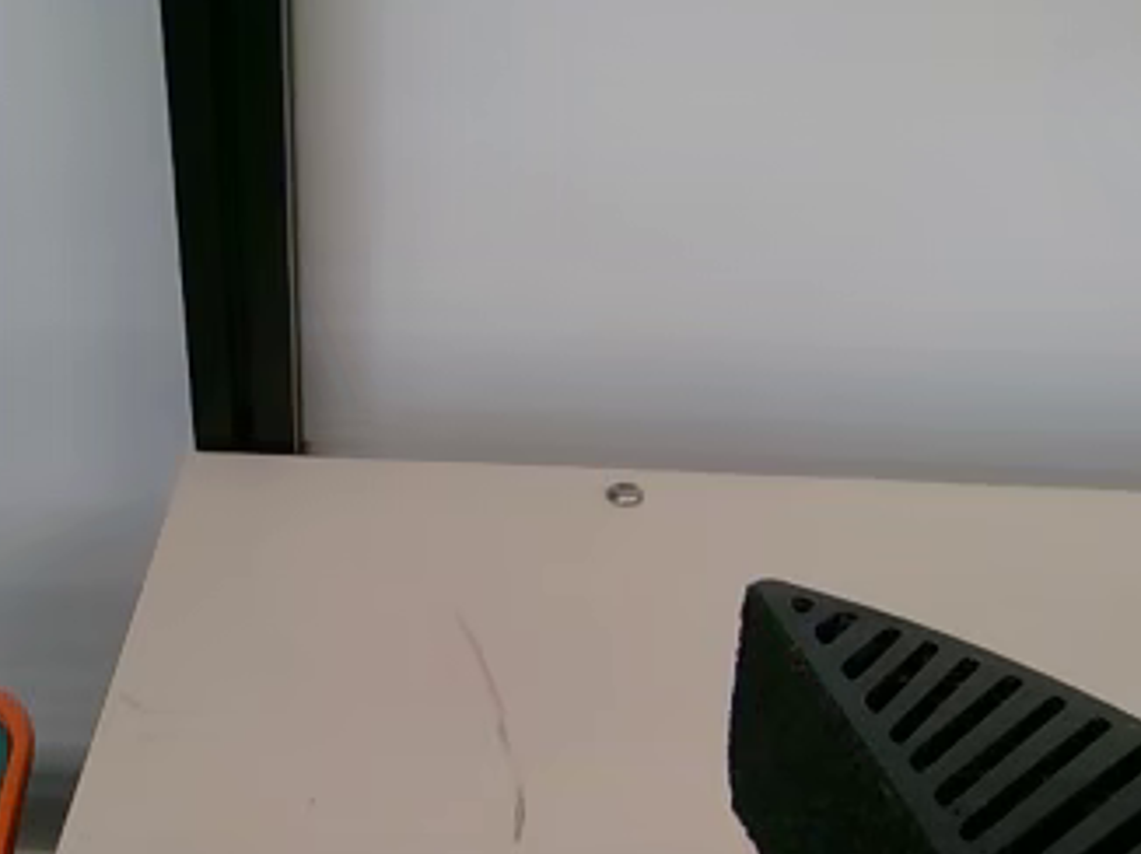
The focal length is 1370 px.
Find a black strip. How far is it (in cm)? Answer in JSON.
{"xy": [225, 229], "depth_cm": 48.3}
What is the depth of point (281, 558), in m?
0.476
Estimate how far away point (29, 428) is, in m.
0.576
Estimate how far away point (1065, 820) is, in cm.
8.9
